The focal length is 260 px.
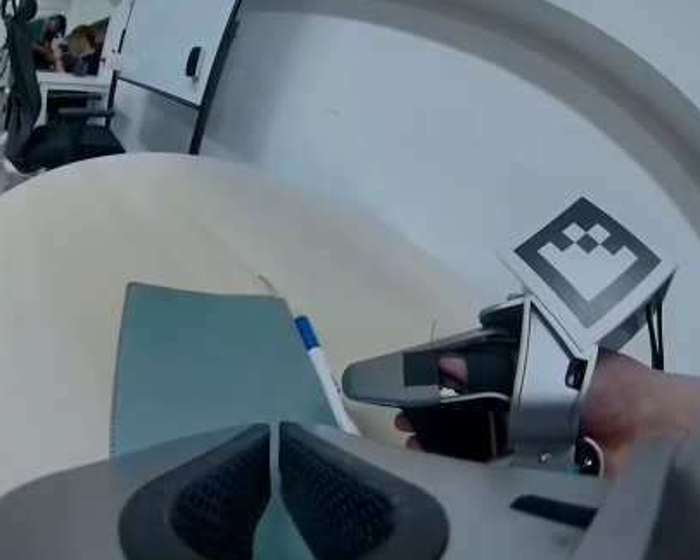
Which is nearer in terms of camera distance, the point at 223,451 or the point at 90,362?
the point at 223,451

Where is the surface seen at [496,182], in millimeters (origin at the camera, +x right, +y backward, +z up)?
(443, -756, 285)

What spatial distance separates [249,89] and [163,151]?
2.994 ft

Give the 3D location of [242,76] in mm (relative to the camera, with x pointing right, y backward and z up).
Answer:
(-458, -1043, 1019)

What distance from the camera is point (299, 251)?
16.07 inches

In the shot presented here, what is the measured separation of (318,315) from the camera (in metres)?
0.300

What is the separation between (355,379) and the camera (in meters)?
0.169

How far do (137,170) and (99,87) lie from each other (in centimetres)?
210.5

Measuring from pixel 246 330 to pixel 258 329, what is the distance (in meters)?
0.012

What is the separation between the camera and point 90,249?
0.180 metres

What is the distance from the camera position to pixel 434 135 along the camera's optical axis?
2.629 ft

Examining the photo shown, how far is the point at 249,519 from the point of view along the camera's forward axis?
0.238 ft

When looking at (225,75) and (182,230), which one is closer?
(182,230)

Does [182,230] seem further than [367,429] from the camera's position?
Yes

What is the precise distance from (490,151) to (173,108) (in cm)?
181.2

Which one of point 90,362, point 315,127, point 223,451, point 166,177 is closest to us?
point 223,451

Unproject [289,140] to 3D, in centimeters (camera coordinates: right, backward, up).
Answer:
(-22.8, -102.2, 59.2)

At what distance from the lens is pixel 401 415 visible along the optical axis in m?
0.188

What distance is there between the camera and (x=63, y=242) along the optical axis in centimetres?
16.3

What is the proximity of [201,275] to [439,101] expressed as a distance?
88.7cm

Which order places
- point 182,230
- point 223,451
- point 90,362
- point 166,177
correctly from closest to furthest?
point 223,451 → point 90,362 → point 182,230 → point 166,177

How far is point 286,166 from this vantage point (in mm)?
1057

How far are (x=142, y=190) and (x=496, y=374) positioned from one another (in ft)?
1.553
